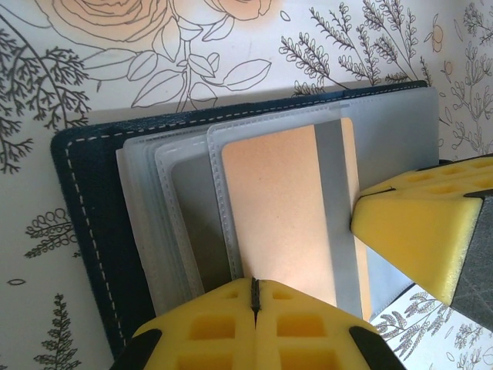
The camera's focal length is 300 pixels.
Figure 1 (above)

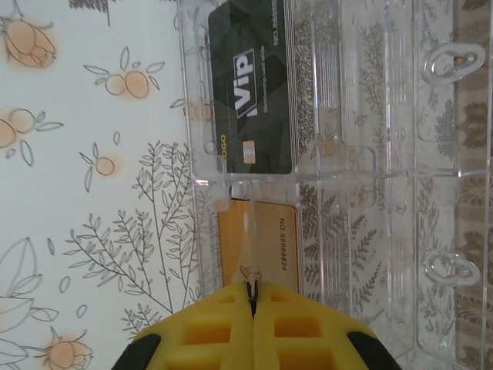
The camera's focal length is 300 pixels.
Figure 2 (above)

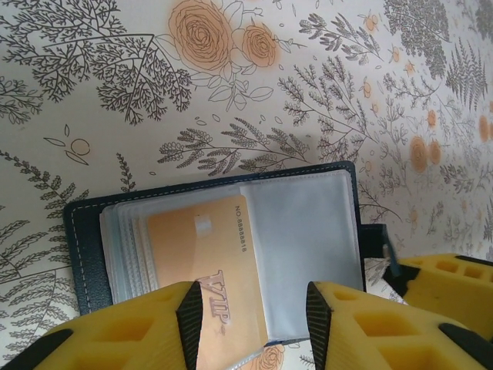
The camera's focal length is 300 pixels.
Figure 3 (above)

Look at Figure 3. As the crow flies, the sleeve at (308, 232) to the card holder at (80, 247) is 114 mm.
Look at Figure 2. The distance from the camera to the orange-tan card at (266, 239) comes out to 136 mm.
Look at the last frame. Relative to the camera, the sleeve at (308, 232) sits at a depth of 171 mm.
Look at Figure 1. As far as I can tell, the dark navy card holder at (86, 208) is 75 mm from the camera.
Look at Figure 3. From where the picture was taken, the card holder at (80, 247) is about 126 mm away.
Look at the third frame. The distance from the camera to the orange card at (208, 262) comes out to 150 mm.
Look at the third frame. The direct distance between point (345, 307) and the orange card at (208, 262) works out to 90 mm.
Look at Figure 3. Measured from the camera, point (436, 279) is 161 mm away.
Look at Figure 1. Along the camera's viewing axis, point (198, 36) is 91 mm out.
